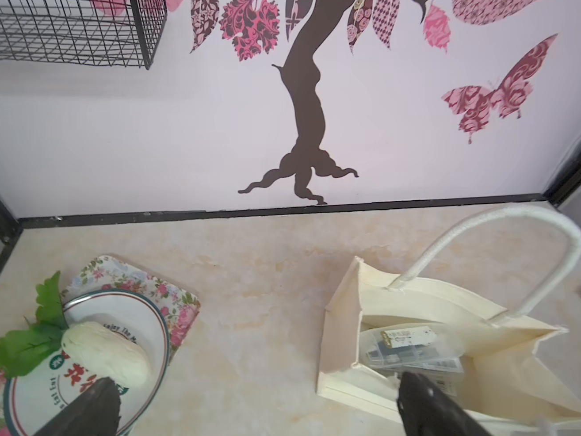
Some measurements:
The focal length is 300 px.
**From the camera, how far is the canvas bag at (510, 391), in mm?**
~332 millimetres

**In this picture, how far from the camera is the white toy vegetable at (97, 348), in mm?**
~368 millimetres

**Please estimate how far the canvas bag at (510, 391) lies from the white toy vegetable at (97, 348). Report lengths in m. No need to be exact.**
~0.48 metres

